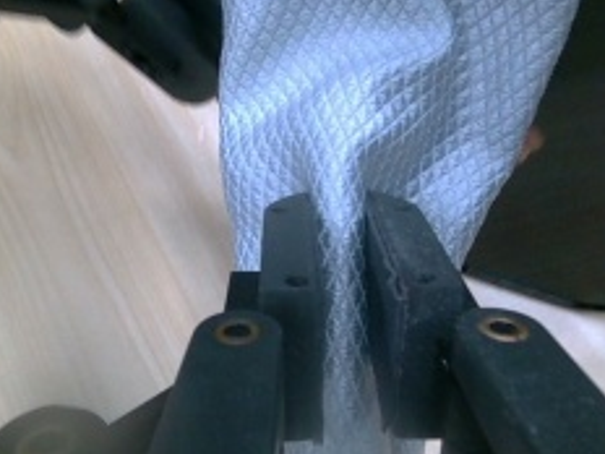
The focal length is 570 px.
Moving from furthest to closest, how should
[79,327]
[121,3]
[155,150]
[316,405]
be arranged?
1. [155,150]
2. [79,327]
3. [121,3]
4. [316,405]

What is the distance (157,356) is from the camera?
0.700 feet

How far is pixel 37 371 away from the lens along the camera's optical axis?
0.21 m

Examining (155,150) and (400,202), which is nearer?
(400,202)

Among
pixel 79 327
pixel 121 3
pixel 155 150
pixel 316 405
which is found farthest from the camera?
pixel 155 150

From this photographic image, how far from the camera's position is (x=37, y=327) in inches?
8.67

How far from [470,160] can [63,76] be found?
0.719 ft

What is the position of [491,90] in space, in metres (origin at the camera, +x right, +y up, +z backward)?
(0.032, 0.023, -0.096)

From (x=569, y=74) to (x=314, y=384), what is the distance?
21.0cm

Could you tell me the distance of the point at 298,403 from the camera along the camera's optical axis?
79mm

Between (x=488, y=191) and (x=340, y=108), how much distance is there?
34mm

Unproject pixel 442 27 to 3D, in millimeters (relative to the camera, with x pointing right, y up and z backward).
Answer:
(23, 33, -92)

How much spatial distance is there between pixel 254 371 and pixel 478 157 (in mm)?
59

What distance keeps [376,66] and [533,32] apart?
27 millimetres

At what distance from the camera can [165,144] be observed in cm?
24.1

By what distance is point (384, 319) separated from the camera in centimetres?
8.2

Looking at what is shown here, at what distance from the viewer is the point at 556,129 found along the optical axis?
0.753ft

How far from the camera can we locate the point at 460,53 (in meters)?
0.09

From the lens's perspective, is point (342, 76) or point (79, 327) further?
point (79, 327)

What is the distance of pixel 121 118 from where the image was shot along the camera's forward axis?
24.7 centimetres

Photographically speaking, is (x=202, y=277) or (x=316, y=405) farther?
(x=202, y=277)

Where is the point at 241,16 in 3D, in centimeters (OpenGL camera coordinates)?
(-1.1, 3.6, -9.7)

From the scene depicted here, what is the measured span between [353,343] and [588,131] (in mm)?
180
